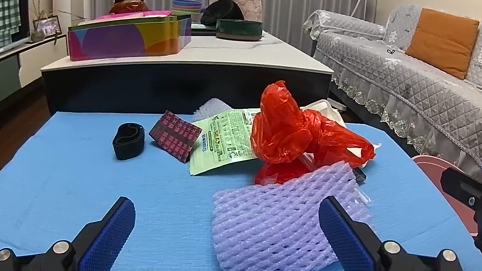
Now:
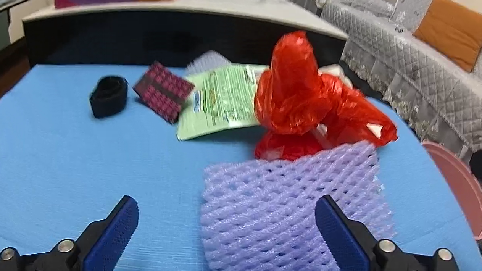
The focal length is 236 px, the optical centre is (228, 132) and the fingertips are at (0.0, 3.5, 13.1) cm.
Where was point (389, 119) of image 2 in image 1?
[367, 140]
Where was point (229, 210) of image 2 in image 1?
[233, 221]
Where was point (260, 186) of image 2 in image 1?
[256, 203]
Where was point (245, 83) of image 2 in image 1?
[244, 124]
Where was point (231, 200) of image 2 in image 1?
[234, 214]
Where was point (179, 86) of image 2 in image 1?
[188, 130]
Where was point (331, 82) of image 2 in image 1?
[311, 117]
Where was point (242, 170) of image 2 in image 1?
[242, 193]
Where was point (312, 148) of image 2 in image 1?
[301, 172]
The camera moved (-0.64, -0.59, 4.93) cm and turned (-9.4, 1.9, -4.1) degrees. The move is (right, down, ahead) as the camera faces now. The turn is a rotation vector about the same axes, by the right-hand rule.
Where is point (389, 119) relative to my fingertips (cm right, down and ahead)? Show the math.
Same point in image 1: (367, 140)
Lens distortion: too large to triangulate
Estimated depth ~ 18.4 cm
Right of the camera ~ 15.2 cm
Down from the camera ~ -1.3 cm
Offset = (right, down, depth) - fingertips = (15.2, -1.3, 18.4) - (0.0, 3.5, 13.1) = (15.2, -4.8, 5.3) cm
Is that point where the fingertips would close? no
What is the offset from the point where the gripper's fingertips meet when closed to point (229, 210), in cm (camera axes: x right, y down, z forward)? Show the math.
Same point in image 1: (233, 221)
Lens distortion: too large to triangulate
Estimated depth ~ 14.1 cm
Right of the camera = (x - centre x) * depth / focal length = (229 - 228) * 14.1 / 236 = 0.1 cm
Down from the camera = (y - centre y) * depth / focal length = (210 - 132) * 14.1 / 236 = 4.7 cm
Offset = (right, down, depth) - fingertips = (0.1, 4.7, 14.1) - (0.0, 3.5, 13.1) = (0.1, 1.2, 1.0) cm
Is that point where the fingertips would close? maybe
